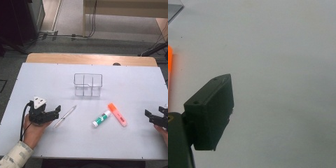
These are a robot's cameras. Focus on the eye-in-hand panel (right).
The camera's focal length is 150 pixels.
Query: Depth of pixel (234, 12) minus depth of pixel (239, 55) in inches? Round it. Just the number.
Result: 2
Query: Estimate the camera's range to pixel (256, 84). In inches, please. Round it. Just the number.
Result: 6
Query: Please give distance of pixel (239, 55) from pixel (334, 153). In inches, please. Round it. Just the number.
Result: 6
Query: If you measured from the camera, would pixel (168, 124) or pixel (291, 110) be closer?
Result: pixel (168, 124)
Query: Is pixel (237, 24) less than 20 in away from where the picture was taken? Reply YES or NO.
Result: YES
Query: What's the depth to pixel (334, 153) in inches? Round it. Just the number.
Result: 4
